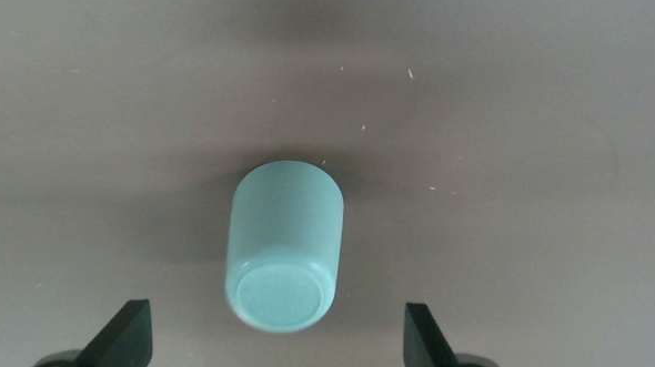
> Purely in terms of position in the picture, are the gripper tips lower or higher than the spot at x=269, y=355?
higher
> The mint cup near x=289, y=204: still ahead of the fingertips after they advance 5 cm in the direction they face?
yep
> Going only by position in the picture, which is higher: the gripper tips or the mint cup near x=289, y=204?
the mint cup near x=289, y=204
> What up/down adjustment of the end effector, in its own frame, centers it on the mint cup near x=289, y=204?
2.3 cm up
